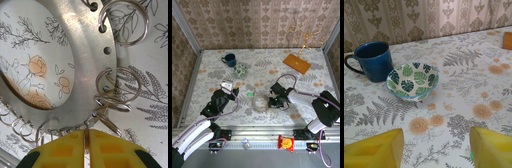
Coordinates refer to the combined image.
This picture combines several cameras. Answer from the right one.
How far away from the fingertips is the leaf-patterned bowl at pixel [412, 80] in inches?
Around 11.4 inches to the leaf-patterned bowl at pixel [412, 80].
Sideways move to line up with the blue mug at pixel [373, 61], please. (in inches)
That's 6.0 inches left.
After going 20 inches forward, am I still short of the blue mug at pixel [373, 61]? Write 1 for yes and 0 for no.
0
